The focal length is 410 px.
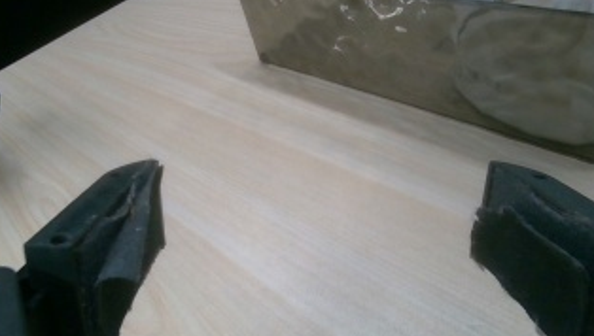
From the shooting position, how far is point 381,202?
0.216 m

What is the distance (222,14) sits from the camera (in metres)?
0.439

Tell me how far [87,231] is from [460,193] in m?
0.185

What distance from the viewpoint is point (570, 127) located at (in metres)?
0.199

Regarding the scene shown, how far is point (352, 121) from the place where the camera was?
0.874ft

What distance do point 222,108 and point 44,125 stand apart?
0.563 feet

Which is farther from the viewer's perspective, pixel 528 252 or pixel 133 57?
pixel 133 57

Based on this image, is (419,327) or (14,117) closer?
(419,327)

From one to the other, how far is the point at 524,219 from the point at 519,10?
13.0cm

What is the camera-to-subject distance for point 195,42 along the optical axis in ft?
1.322

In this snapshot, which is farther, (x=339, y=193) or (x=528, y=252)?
(x=339, y=193)

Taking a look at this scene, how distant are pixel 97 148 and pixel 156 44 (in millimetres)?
161

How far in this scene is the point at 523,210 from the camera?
84mm

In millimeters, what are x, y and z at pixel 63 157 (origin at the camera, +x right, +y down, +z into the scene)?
(-181, -8, 310)

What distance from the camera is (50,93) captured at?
0.396 m

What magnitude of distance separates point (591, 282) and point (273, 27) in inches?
10.52

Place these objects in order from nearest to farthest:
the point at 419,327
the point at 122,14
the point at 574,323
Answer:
the point at 574,323 → the point at 419,327 → the point at 122,14

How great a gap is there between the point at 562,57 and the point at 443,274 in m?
0.106

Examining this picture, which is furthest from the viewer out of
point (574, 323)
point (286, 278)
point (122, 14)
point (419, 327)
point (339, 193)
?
point (122, 14)

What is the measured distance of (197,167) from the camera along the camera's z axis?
268 millimetres

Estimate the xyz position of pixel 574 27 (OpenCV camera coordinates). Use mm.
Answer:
(110, -56, 165)

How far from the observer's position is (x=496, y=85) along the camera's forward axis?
0.208 metres

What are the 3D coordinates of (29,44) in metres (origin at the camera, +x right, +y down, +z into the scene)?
(-0.566, -0.262, 0.834)
